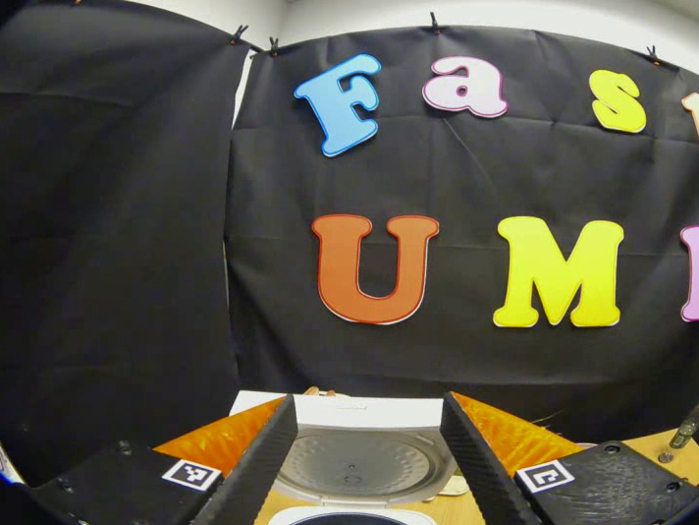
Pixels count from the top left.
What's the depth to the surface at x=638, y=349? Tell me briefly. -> Depth: 50.1 cm.
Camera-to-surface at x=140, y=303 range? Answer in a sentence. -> That's 60.1 cm.
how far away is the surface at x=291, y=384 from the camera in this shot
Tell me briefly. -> 82.0 cm, roughly.
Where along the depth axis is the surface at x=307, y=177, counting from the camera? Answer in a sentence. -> The depth is 81.1 cm.
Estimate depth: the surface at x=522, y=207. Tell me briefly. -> 66.0 cm, roughly.
